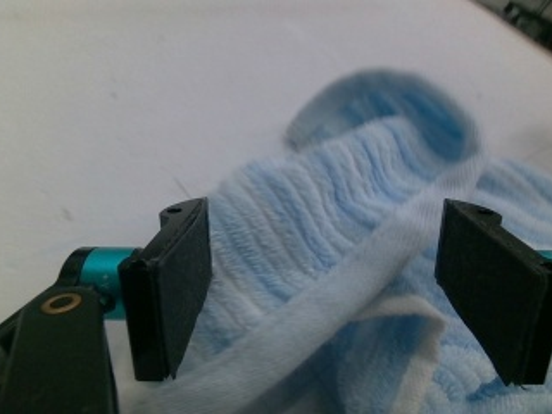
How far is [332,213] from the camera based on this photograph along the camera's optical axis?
0.516ft

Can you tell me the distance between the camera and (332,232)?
0.489ft

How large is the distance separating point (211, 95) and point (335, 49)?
124mm

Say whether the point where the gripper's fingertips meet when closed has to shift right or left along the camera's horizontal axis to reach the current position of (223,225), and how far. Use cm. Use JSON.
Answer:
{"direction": "left", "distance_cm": 3.2}

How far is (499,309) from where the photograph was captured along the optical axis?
0.07 metres

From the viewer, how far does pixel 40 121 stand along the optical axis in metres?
0.16

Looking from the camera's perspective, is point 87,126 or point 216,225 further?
point 87,126

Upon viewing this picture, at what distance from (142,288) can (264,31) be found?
0.24m

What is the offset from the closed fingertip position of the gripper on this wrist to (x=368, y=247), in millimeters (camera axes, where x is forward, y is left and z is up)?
(32, -23, -8)

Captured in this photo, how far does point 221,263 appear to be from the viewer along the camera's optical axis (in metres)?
0.12

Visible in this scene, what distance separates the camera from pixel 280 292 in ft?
0.40

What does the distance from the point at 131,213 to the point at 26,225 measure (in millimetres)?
34

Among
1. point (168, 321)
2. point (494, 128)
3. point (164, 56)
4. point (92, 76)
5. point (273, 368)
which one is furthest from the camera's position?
point (494, 128)

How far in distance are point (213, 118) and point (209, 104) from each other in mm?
11

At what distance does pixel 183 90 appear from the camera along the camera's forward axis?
0.20m

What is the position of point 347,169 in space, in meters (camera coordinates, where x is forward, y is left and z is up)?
(0.169, -0.033, 0.017)

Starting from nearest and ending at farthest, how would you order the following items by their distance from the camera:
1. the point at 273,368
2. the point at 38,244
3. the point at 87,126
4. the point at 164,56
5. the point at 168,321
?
1. the point at 168,321
2. the point at 273,368
3. the point at 38,244
4. the point at 87,126
5. the point at 164,56

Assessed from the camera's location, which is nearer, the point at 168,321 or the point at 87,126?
the point at 168,321

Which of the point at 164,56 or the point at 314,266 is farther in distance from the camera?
the point at 164,56

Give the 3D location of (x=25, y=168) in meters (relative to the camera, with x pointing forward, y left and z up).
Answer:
(0.144, 0.095, 0.015)

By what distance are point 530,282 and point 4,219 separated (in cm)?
15.2

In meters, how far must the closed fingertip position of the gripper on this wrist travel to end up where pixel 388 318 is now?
0.04

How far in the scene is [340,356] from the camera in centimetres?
11.1

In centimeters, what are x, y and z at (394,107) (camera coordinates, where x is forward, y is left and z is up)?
(18.1, -5.8, 4.8)

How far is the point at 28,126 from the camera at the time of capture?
0.513 feet

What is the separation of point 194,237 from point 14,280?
0.07m

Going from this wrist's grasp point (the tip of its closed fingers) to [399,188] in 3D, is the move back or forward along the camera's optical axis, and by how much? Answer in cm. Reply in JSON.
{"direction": "forward", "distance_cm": 6.0}
